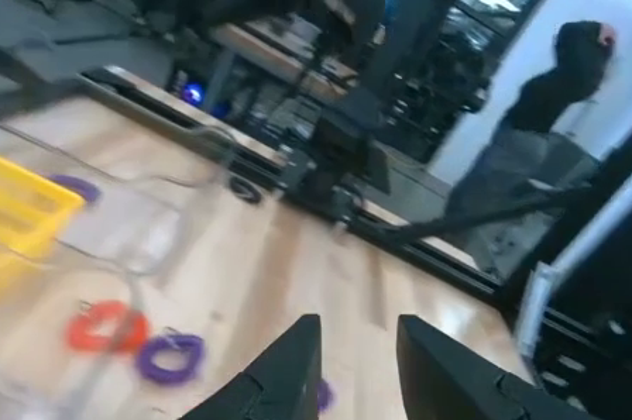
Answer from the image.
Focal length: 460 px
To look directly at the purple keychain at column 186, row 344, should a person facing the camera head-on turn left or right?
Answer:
right
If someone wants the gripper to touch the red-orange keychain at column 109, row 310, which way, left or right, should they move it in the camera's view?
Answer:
left
